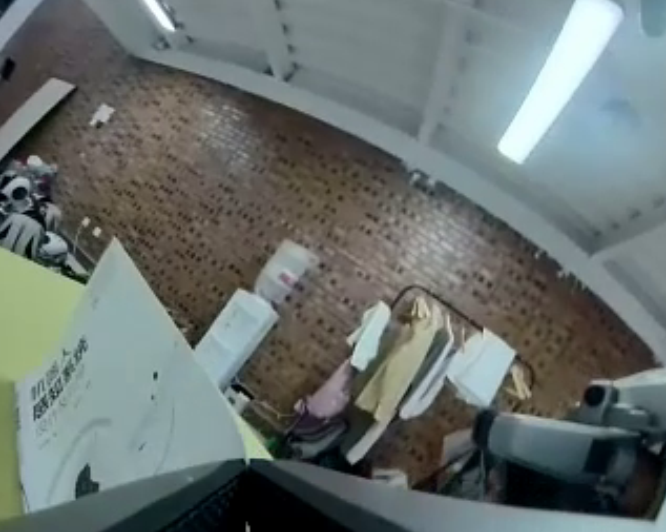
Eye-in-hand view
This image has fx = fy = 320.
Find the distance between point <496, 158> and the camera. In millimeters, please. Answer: 2691 mm
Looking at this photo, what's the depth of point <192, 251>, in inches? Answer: 101.8 in
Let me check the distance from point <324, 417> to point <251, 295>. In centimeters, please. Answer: 96.2 cm
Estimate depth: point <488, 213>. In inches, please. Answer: 101.8 in
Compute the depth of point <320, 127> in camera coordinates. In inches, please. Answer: 112.0 in
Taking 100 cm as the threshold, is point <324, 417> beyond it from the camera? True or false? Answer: true
